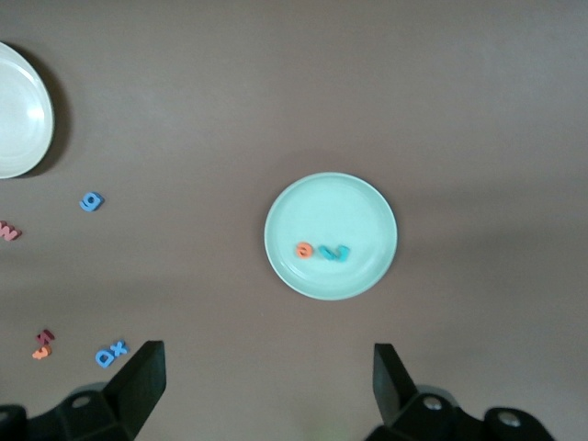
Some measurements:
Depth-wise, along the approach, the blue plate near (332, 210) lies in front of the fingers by thirty-nine centimetres.
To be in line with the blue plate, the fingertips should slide seven centimetres right.
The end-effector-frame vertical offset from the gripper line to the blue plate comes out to three centimetres up.
